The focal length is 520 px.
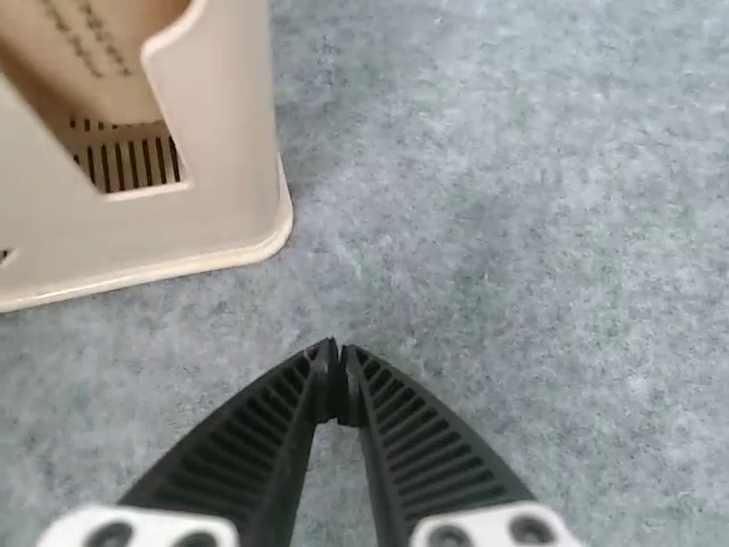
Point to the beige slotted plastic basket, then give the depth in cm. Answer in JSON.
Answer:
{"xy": [215, 170], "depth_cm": 13.0}

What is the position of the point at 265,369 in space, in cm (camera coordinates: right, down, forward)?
(-3.1, 3.4, 17.0)

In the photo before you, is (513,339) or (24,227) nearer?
(24,227)

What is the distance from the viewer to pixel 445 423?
102 mm

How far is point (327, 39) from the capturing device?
8.55 inches

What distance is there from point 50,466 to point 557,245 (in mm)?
184

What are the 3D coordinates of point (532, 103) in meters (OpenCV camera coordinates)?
(0.071, -0.068, 0.213)

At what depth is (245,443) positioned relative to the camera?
0.096m

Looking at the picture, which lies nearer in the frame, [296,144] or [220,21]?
[220,21]

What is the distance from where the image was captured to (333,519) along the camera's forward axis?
157 mm

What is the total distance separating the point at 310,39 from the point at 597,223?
13.7cm

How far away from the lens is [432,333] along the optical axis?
7.01 inches

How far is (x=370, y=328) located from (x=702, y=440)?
0.380 ft

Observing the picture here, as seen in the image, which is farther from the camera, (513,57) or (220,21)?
(513,57)

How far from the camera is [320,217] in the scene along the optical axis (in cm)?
19.0

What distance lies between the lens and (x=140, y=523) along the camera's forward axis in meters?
0.073

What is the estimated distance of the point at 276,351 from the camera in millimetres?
172

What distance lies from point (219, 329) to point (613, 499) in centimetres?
13.8
